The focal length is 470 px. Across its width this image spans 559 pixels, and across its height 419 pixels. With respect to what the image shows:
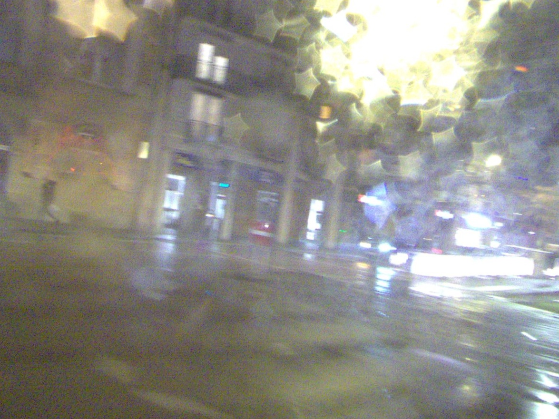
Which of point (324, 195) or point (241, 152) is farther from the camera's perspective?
point (324, 195)

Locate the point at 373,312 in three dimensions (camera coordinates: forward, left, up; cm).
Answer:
(874, -174, -183)

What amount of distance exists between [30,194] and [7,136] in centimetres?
229

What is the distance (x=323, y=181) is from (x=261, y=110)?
31.1 feet

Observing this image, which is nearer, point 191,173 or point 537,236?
point 191,173

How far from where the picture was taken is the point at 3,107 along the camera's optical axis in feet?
57.2

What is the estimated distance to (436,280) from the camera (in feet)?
53.8

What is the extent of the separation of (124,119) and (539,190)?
39434mm

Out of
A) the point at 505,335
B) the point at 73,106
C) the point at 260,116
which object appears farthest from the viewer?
the point at 260,116

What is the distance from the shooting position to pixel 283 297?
8.83 meters

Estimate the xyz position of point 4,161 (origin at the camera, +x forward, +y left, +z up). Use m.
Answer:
(17.77, 10.62, 1.77)

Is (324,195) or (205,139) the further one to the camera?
(324,195)

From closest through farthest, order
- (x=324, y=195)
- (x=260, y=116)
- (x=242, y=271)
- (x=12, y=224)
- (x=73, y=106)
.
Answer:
(x=242, y=271) → (x=12, y=224) → (x=73, y=106) → (x=260, y=116) → (x=324, y=195)

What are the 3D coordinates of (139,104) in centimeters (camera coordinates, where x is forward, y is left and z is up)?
(2046, 617, 444)

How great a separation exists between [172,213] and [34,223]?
998cm

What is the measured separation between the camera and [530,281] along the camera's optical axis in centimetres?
1937

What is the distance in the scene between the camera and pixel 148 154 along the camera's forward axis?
68.6 feet

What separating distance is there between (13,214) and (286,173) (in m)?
13.9

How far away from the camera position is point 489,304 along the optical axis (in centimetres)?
1201

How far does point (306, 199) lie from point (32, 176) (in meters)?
18.0

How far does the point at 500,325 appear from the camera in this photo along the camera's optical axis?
9.27 meters

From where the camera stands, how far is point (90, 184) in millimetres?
19475

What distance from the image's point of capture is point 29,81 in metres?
17.6
